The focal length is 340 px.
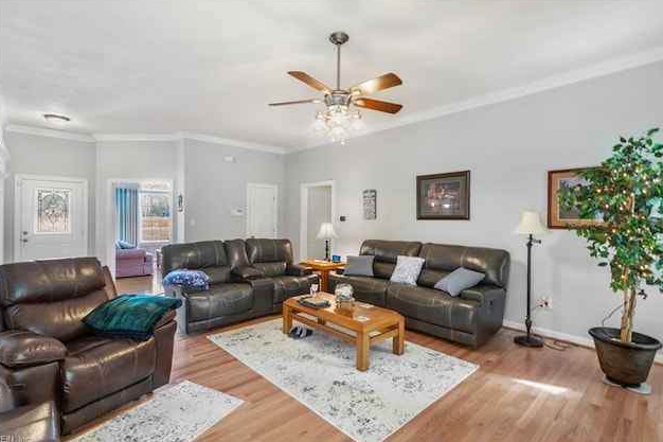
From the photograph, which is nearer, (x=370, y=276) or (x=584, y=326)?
(x=584, y=326)

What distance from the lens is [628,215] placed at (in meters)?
2.66

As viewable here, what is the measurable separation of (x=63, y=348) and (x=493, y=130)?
4643mm

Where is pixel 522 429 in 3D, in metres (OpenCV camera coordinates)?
(1.24, 1.35, 2.19)

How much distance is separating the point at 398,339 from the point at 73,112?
215 inches

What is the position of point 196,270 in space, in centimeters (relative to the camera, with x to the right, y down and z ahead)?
(-174, 64, 436)

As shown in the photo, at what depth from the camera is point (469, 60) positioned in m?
3.25

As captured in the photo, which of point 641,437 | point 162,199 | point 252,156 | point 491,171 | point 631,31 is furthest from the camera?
point 162,199

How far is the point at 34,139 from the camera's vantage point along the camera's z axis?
5.90 metres

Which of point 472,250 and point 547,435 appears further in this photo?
point 472,250

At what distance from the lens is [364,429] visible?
217 centimetres

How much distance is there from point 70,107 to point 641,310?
719cm

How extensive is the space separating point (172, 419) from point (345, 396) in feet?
3.95

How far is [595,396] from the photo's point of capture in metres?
2.57

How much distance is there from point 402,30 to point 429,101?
1856mm

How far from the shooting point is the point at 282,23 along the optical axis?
2613 mm

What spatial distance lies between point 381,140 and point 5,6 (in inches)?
175

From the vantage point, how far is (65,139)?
20.2ft

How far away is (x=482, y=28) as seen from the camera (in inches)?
105

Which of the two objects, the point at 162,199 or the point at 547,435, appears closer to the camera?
the point at 547,435

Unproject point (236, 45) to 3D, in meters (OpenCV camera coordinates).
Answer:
(-0.83, -1.53, 2.94)

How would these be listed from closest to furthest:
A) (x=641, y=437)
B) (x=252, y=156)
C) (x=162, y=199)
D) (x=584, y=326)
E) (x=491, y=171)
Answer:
(x=641, y=437) < (x=584, y=326) < (x=491, y=171) < (x=252, y=156) < (x=162, y=199)

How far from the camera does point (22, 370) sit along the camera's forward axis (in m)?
1.85
